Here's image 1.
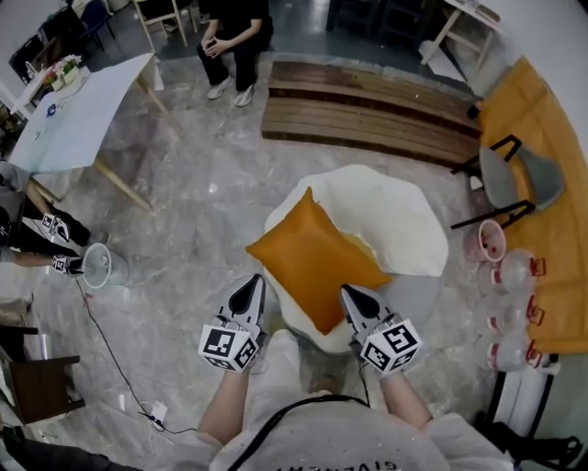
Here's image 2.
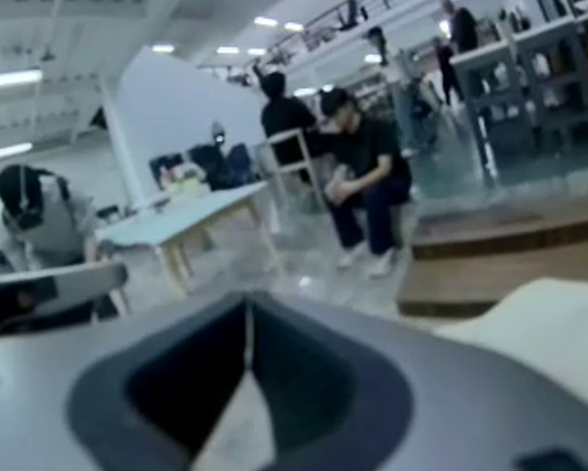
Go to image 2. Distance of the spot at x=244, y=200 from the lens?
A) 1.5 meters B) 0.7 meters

A

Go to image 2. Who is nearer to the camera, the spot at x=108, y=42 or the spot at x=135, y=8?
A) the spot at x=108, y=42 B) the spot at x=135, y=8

B

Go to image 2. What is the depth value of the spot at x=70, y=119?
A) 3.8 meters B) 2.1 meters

A

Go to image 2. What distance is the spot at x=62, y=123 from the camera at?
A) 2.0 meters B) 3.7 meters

B

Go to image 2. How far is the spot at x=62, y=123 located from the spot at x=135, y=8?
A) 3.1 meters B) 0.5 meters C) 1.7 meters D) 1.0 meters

A

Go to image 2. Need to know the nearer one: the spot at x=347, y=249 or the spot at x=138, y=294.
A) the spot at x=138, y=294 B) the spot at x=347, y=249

B

